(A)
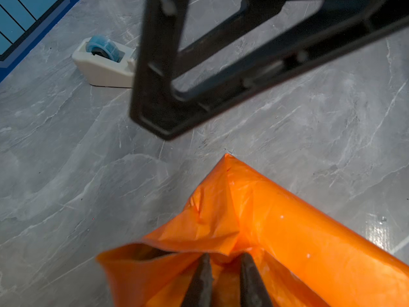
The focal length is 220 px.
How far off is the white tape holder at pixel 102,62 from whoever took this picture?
Approximately 34.3 centimetres
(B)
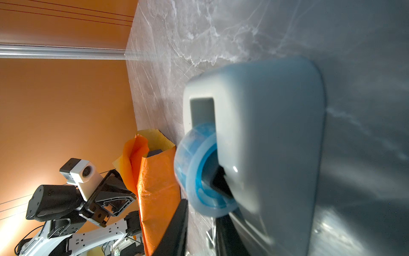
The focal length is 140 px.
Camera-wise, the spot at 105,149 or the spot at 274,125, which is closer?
The spot at 274,125
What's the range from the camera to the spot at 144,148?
Approximately 30.7 centimetres
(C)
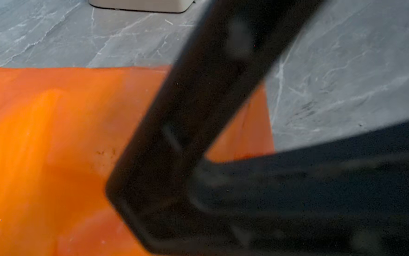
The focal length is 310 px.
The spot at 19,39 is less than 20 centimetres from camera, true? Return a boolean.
False
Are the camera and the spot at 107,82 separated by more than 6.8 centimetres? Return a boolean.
True
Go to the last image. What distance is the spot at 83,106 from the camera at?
Approximately 12.5 centimetres
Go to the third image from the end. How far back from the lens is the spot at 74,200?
Approximately 29.4 centimetres
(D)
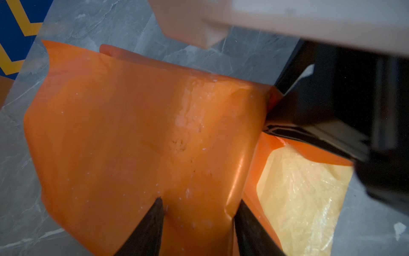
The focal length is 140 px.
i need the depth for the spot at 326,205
Approximately 13.2 centimetres
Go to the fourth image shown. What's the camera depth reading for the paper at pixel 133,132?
Approximately 11.5 centimetres
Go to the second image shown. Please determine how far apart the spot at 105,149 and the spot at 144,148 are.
Approximately 69.2 centimetres
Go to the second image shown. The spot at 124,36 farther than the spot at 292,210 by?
Approximately 54.4 centimetres
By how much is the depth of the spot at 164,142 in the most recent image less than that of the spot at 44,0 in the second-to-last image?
24.1 centimetres
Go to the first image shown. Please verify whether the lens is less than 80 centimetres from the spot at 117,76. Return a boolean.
True
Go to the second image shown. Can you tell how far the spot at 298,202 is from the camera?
Approximately 7.1 centimetres
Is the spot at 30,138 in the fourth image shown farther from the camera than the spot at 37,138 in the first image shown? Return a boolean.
False
